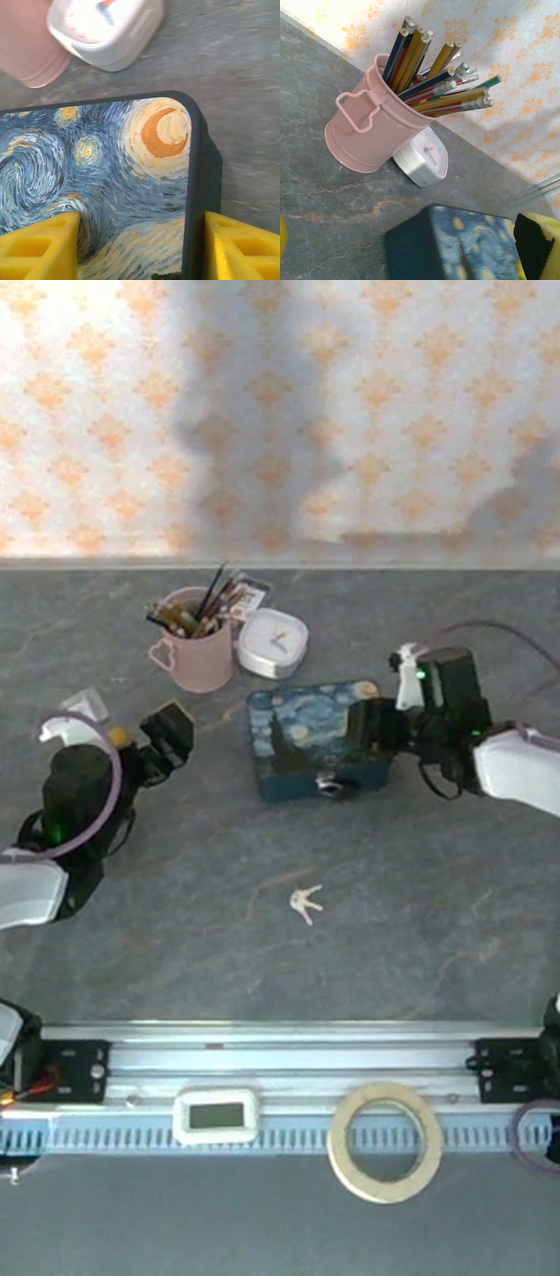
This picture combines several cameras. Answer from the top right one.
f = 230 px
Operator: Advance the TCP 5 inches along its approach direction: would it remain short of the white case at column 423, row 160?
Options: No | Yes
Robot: Yes
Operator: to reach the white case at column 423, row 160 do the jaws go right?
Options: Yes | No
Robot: Yes
